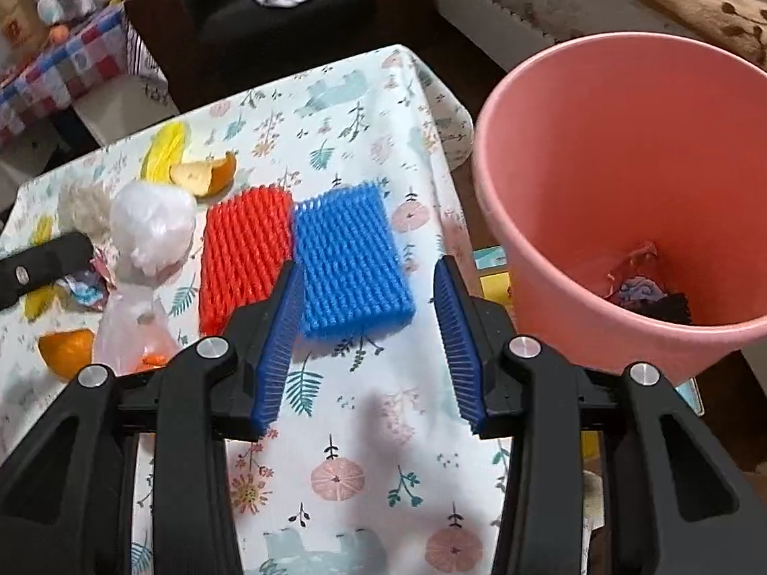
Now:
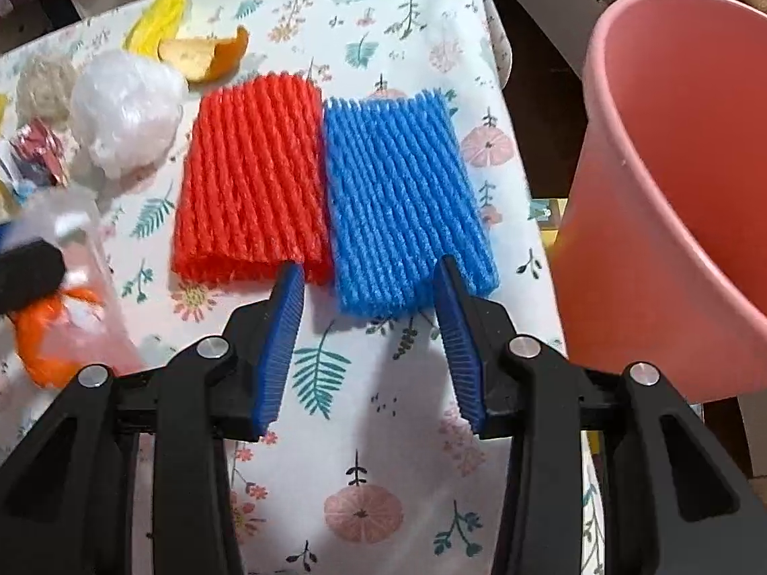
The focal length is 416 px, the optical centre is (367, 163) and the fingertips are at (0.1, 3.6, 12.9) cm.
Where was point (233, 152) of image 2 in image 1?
[232, 247]
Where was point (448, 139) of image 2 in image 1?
[380, 215]
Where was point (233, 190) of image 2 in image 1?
[234, 273]
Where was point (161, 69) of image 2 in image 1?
[174, 191]
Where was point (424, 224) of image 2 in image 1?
[362, 276]
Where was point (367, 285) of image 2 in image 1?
[325, 315]
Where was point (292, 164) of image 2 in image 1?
[271, 250]
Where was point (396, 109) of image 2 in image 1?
[343, 197]
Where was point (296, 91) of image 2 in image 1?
[272, 198]
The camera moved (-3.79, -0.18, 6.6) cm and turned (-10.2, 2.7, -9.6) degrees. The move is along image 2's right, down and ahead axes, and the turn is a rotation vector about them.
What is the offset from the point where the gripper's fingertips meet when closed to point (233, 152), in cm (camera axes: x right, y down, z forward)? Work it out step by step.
In image 1: (232, 247)
Lens distortion: too large to triangulate
Depth by eye: about 16.1 cm
Right of the camera: about -5.4 cm
Down from the camera: about -0.5 cm
Offset = (right, down, depth) - fingertips = (-5.4, -0.5, 16.1) - (0.1, 3.6, 12.9) = (-5.5, -4.1, 3.2) cm
Between the fingers? no
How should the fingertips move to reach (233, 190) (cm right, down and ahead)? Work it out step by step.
In image 1: (234, 273)
Lens distortion: too large to triangulate
Depth by eye: about 15.1 cm
Right of the camera: about -5.1 cm
Down from the camera: about 1.0 cm
Offset = (right, down, depth) - fingertips = (-5.1, 1.0, 15.1) - (0.1, 3.6, 12.9) = (-5.2, -2.6, 2.2) cm
Between the fingers? no
